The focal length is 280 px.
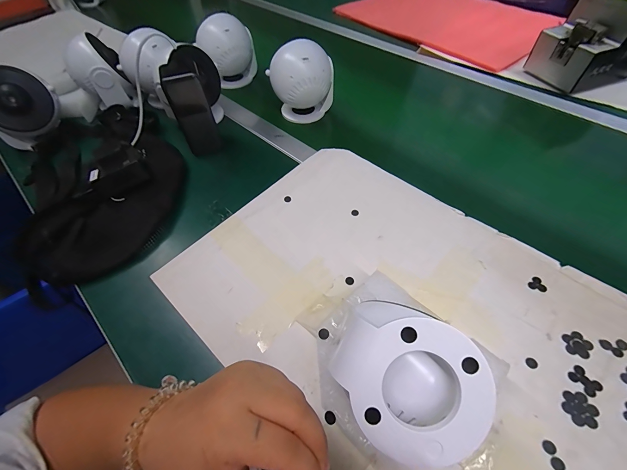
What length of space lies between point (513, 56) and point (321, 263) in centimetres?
71.3

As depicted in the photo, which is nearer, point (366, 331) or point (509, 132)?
point (366, 331)

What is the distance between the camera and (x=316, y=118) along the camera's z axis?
22.31 inches

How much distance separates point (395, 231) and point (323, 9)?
4.365 ft

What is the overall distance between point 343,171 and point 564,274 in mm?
315

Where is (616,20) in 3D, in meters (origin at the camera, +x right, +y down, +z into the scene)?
(0.548, -0.389, 0.515)

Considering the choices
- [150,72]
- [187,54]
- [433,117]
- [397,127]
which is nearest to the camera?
[187,54]

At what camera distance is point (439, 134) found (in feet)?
3.99

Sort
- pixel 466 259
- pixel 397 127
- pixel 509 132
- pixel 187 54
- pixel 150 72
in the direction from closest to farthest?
pixel 466 259 → pixel 187 54 → pixel 150 72 → pixel 509 132 → pixel 397 127

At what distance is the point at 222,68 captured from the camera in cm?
58.7

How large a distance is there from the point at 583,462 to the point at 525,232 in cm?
102.2

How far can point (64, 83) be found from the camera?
22.33 inches

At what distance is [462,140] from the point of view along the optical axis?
1.15m

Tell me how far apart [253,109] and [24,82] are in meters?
0.42

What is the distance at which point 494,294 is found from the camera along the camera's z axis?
0.33 metres

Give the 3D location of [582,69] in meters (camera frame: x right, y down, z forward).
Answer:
(0.509, -0.313, 0.538)

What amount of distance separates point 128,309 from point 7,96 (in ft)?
1.40

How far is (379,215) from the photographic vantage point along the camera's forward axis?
40.7cm

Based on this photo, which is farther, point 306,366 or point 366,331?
point 306,366

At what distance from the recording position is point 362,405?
0.18 m

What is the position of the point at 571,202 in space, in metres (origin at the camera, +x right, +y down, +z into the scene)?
(0.876, -0.111, 0.967)

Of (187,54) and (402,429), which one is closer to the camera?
(402,429)

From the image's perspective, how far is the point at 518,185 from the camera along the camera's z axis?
1021 millimetres
